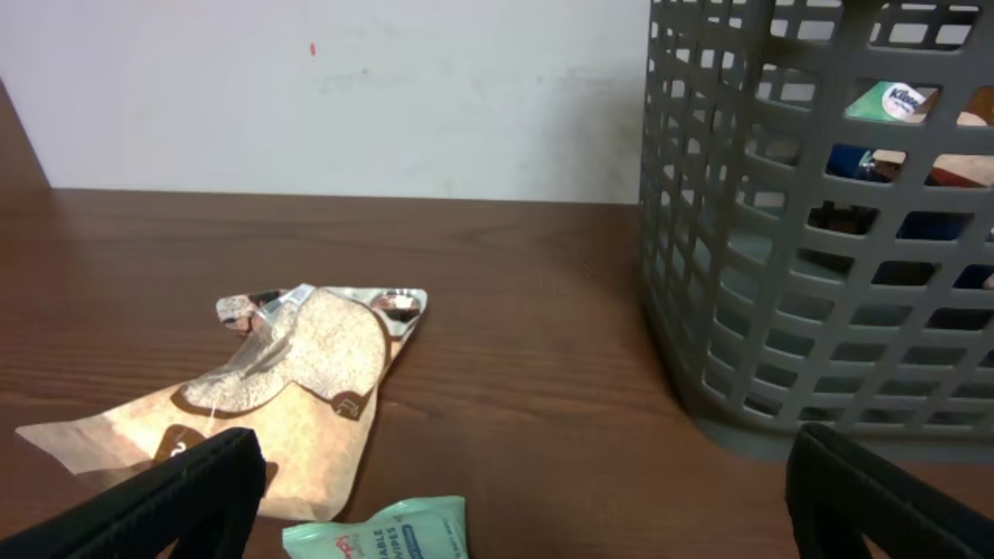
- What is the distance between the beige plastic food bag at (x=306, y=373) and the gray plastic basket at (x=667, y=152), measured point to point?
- Measured point to point, the beige plastic food bag at (x=306, y=373) and the gray plastic basket at (x=667, y=152) are 268 mm apart.
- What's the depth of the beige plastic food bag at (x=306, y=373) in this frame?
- Looking through the camera, the beige plastic food bag at (x=306, y=373) is about 322 mm away.
